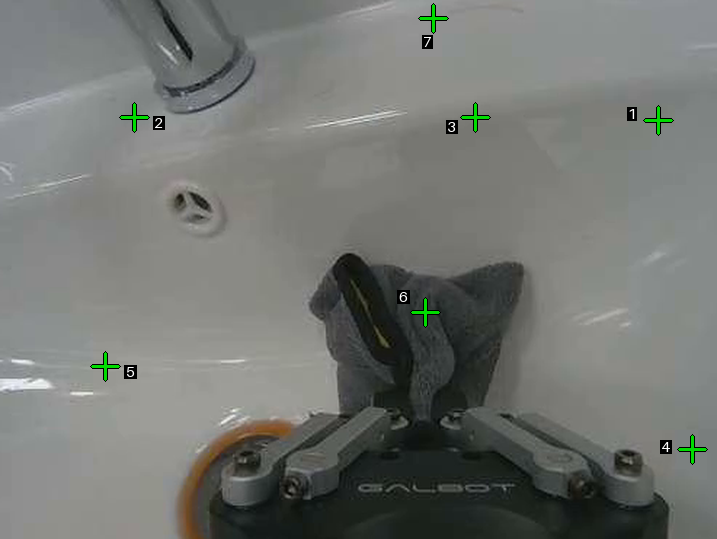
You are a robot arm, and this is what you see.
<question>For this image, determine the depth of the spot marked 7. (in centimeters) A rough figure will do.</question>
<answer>26</answer>
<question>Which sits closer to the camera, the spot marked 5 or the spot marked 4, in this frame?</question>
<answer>spot marked 4</answer>
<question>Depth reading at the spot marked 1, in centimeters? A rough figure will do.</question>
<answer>19</answer>
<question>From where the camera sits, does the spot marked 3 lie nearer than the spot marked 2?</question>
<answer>Yes</answer>
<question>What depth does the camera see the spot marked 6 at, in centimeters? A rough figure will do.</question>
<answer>21</answer>
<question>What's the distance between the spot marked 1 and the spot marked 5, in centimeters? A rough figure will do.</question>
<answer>30</answer>
